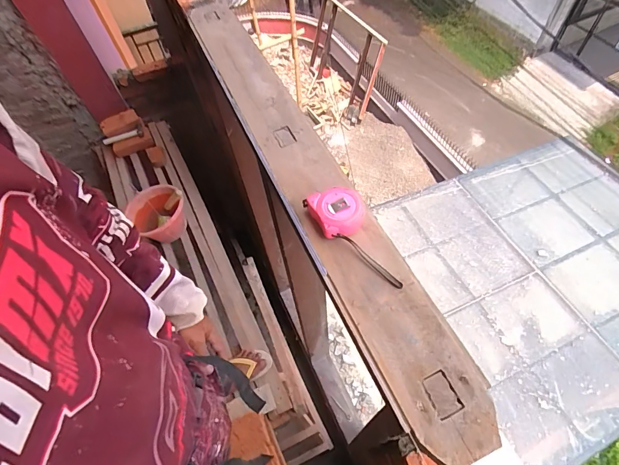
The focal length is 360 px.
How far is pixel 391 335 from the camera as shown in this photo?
1.712 feet

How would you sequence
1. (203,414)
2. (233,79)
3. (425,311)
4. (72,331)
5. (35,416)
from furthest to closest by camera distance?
(233,79) → (425,311) → (203,414) → (72,331) → (35,416)

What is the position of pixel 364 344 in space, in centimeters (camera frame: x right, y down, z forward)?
(7.9, 16.2, 52.5)

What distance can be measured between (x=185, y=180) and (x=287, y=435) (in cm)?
136.6

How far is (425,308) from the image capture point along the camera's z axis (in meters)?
0.542

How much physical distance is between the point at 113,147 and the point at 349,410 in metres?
2.110

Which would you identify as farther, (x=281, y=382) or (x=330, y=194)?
(x=281, y=382)

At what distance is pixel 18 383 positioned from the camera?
0.593 ft

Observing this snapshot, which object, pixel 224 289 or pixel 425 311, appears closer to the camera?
pixel 425 311

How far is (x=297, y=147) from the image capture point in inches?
29.17

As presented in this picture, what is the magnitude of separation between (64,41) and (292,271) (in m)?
1.658

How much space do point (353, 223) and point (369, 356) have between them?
0.205 metres

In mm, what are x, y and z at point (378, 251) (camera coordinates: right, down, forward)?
(112, 32, 594)

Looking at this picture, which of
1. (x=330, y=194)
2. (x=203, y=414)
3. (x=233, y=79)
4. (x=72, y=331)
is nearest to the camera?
(x=72, y=331)

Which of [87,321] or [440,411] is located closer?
[87,321]

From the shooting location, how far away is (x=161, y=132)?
209.3cm

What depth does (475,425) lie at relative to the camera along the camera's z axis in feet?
1.496

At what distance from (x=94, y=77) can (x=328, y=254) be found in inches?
78.96

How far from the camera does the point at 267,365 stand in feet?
4.328

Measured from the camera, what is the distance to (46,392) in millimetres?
194

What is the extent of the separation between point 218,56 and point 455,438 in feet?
3.208

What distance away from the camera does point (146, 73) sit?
212.1 cm

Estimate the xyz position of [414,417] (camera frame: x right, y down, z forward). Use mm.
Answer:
(135, 238, 467)
